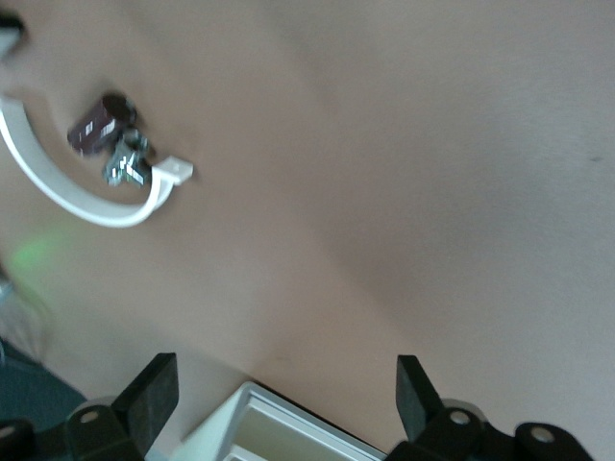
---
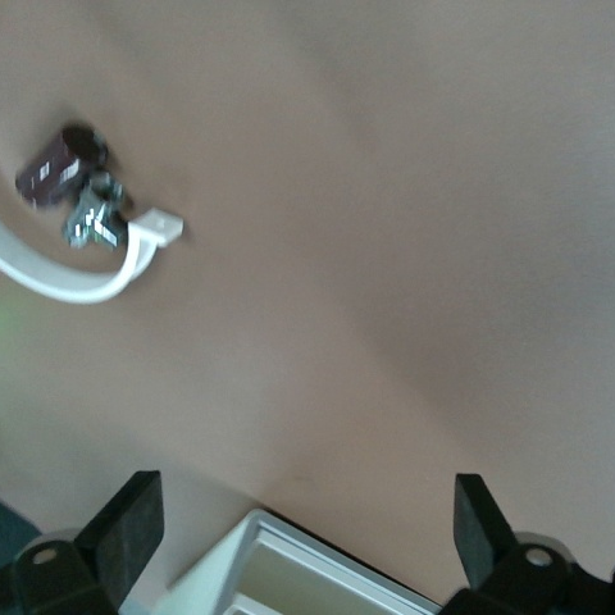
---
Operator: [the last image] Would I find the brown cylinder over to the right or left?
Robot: Left.
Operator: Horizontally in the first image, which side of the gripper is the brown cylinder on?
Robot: Left.
